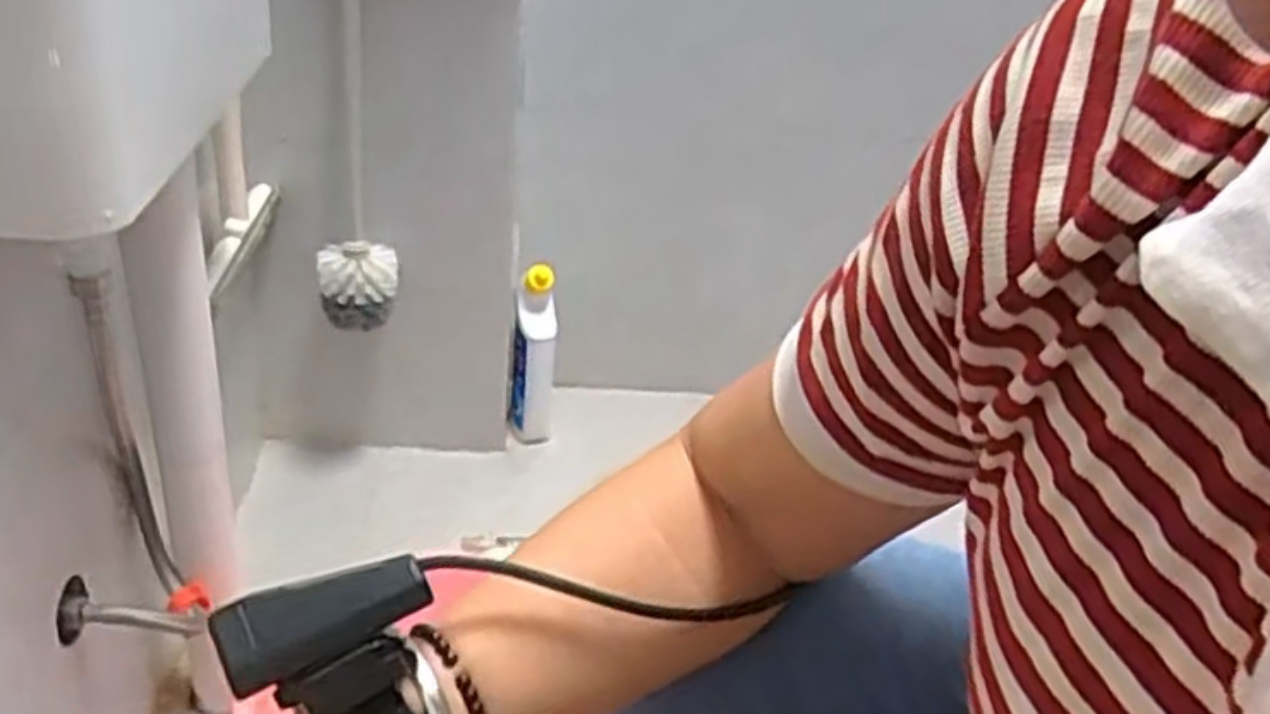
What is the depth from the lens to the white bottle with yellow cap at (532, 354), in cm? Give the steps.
Edge pixels: (540, 262), (528, 444)
Actual size across the line of sight ≈ 21.5 cm
Apparent size = √((540 − 528)² + (444 − 262)²) = 182 px
Focal length ≈ 1100 px
Depth = focal length × actual size / apparent size = 1100 × 21.5 / 182 = 129.9 cm
